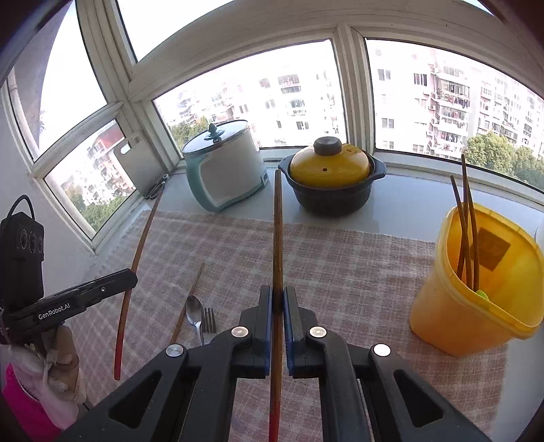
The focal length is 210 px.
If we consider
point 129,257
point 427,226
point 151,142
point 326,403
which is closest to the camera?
point 326,403

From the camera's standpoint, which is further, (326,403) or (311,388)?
(311,388)

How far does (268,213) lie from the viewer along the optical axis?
1.371 ft

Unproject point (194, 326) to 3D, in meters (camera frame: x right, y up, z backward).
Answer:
(-0.123, -0.139, -0.286)

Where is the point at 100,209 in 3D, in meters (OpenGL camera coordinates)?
(-0.627, 0.099, -0.559)

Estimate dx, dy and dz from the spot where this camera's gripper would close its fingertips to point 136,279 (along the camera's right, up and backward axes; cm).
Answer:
(-13.3, -0.4, -3.7)

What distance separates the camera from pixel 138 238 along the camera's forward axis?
1.612ft

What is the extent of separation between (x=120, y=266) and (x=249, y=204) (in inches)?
14.99

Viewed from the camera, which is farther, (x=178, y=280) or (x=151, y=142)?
(x=151, y=142)

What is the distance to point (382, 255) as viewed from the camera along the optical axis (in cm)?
28.7

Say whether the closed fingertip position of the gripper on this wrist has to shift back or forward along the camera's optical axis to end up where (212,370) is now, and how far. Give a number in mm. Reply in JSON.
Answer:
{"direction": "back", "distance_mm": 73}

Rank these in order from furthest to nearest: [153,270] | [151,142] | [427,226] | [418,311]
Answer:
1. [151,142]
2. [153,270]
3. [427,226]
4. [418,311]

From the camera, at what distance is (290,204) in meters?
0.419

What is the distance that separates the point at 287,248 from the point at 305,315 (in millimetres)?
253

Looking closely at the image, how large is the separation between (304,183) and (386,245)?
16.6cm

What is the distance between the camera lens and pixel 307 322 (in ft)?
0.279

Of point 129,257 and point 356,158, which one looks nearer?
point 356,158

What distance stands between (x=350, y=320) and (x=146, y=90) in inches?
31.30

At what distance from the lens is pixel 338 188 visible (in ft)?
0.982

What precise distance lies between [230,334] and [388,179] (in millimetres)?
458

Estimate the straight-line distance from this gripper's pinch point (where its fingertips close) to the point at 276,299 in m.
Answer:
0.016

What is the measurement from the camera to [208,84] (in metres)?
0.459

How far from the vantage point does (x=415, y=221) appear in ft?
1.019

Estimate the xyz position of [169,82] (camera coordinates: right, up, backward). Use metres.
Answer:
(-0.309, 0.455, -0.432)

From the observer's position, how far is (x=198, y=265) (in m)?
0.370

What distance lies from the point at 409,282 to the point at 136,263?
33.7 centimetres

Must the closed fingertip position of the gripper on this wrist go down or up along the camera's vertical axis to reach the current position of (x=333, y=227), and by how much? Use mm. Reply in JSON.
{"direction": "up", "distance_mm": 52}
